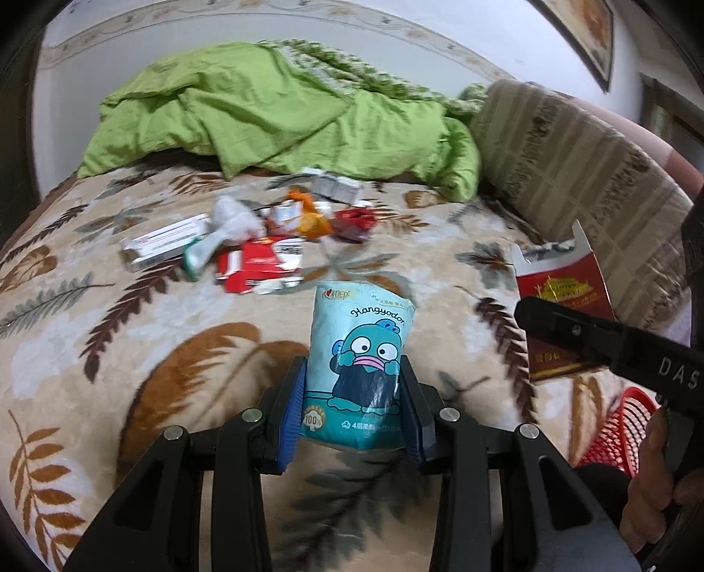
[request] What's the minimum gripper opening that fits around the teal tissue pack at pixel (359, 365)? Round it.
[reply] roughly 4 centimeters
[request] which is deeper the teal tissue pack at pixel (359, 365) or the long white box at pixel (165, 247)
[reply] the long white box
[request] I need the actual distance from the long white box at pixel (165, 247) to the teal tissue pack at pixel (359, 365), not the on-screen one. Round it.
[reply] roughly 27 centimeters
